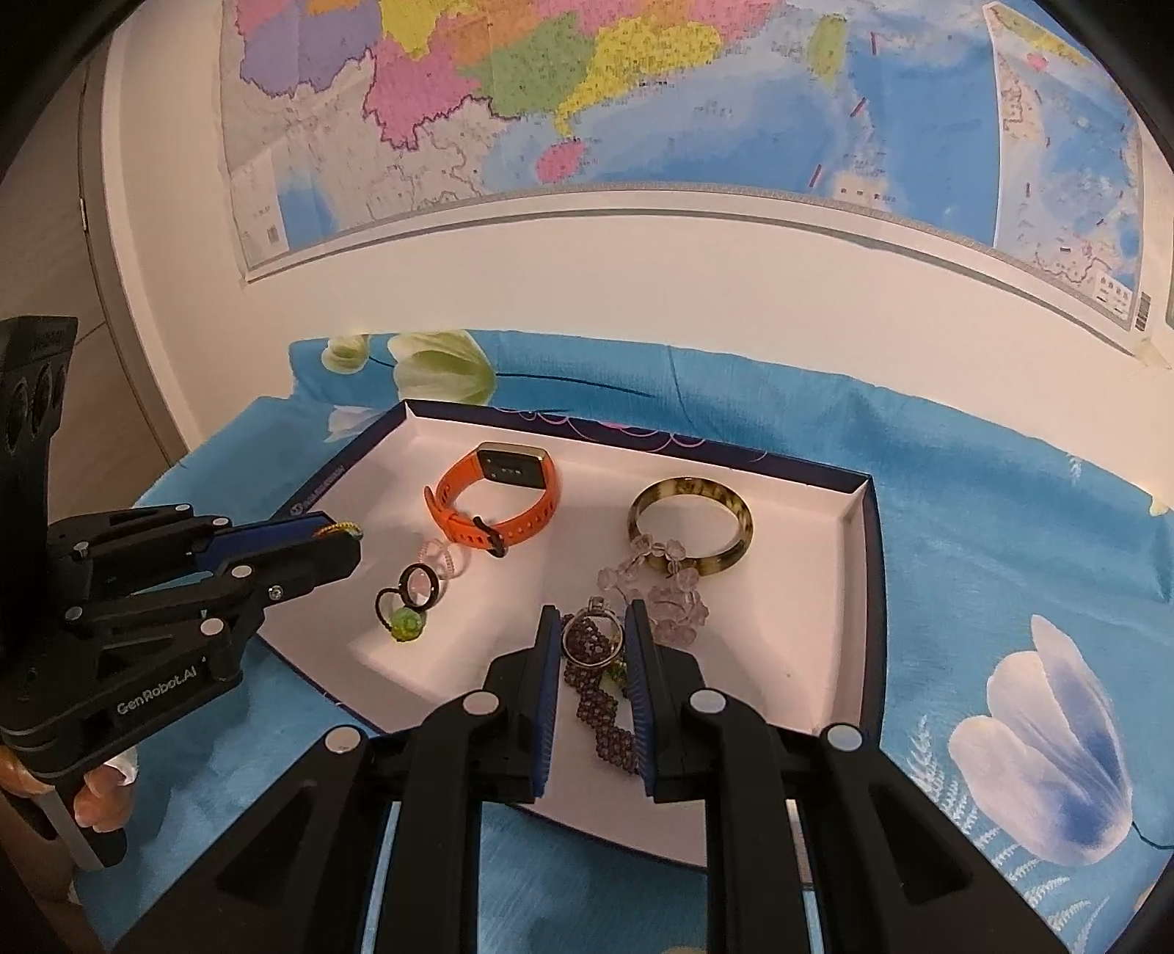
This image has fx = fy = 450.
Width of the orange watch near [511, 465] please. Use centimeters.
Roughly 6.7 cm.

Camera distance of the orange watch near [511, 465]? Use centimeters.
24.3 cm or so.

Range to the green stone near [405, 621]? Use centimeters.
Roughly 18.0 cm.

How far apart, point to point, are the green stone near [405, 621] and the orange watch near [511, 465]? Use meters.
0.103 m

